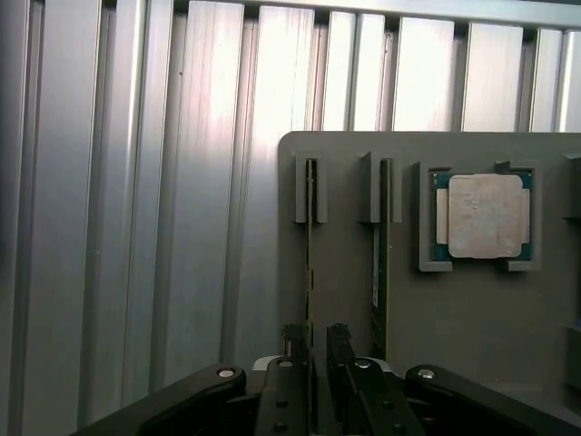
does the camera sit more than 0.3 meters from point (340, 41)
No.
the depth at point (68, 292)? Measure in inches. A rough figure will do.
8 inches.
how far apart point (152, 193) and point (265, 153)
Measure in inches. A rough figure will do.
3 inches.
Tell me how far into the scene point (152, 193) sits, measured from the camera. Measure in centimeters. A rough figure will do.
20 centimeters.
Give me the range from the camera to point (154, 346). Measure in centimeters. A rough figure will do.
20 centimeters.
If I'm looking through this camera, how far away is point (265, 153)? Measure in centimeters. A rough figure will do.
20 centimeters.
